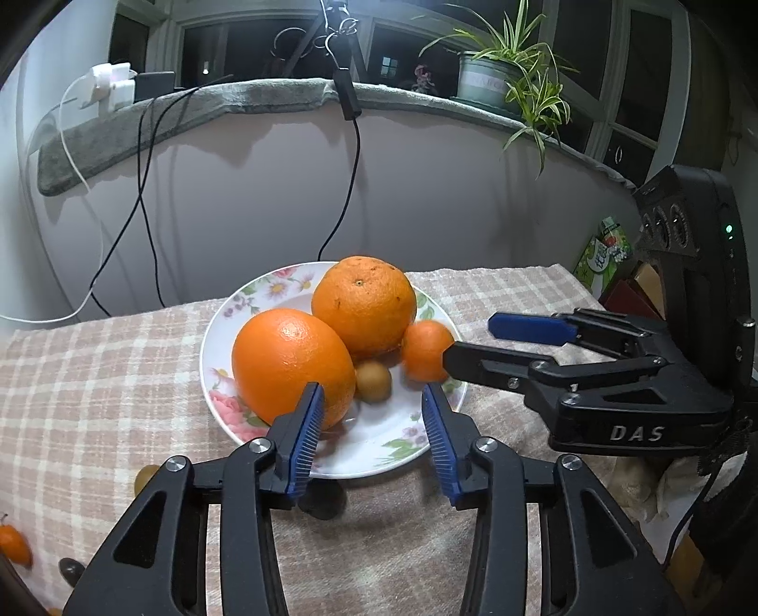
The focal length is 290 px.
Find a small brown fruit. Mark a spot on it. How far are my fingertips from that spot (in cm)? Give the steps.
Where the fingertips would meet: pixel (372, 390), depth ≈ 13.1 cm
Small brown fruit: pixel (373, 380), depth ≈ 17.4 cm
Forward = object depth - fingertip depth = 17.4 - 13.1 = 4.3 cm
Right of the fingertips ≈ 0.0 cm
Down from the fingertips ≈ 0.5 cm
Total distance = √(forward² + right² + down²) = √(4.3² + 0.0² + 0.5²) = 4.3 cm
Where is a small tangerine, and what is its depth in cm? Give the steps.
Position in the image: (427, 350)
Edge pixels: (420, 383), (432, 320)
Span in the image = √((432 - 420)² + (383 - 320)²) = 64 px
Actual span ≈ 3.9 cm
Depth = focal length · actual span / span in the image = 290 · 3.9 / 64 = 17.7 cm
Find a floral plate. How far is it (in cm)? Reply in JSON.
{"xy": [379, 455], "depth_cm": 13.8}
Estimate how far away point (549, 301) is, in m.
0.320
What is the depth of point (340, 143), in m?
0.322
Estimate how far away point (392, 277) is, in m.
0.191
